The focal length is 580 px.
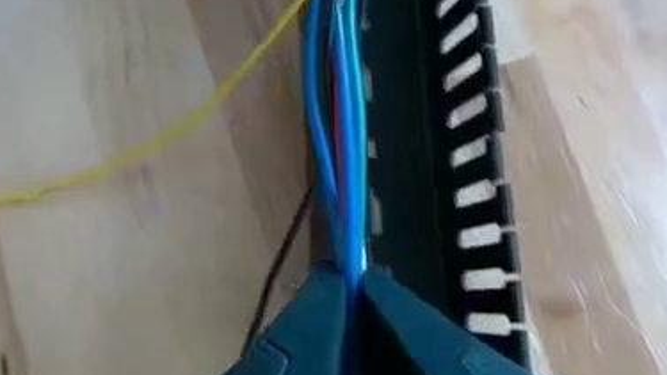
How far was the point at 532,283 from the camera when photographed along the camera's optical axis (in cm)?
22.1

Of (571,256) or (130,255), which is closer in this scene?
(130,255)

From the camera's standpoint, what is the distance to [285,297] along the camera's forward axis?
19.4 centimetres

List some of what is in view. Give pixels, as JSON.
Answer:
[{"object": "blue cables", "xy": [344, 105]}, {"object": "yellow wire", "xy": [111, 164]}]

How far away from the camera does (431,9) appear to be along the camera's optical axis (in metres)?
0.22

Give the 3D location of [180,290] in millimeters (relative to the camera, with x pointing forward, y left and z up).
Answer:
(184, 50, -34)

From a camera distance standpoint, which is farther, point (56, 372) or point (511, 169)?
point (511, 169)

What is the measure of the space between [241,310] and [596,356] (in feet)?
0.45

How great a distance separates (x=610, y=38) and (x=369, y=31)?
113 mm

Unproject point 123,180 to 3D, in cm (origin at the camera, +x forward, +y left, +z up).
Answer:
(18.6, 6.9, 0.2)

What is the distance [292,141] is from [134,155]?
2.15 inches

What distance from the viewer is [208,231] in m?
0.19

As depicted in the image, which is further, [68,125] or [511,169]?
[511,169]

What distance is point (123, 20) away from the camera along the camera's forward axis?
19.6cm

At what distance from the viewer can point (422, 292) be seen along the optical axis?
0.20 meters

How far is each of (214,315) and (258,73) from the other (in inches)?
3.39

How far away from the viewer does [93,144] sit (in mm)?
185

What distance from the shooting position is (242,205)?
19.5 cm
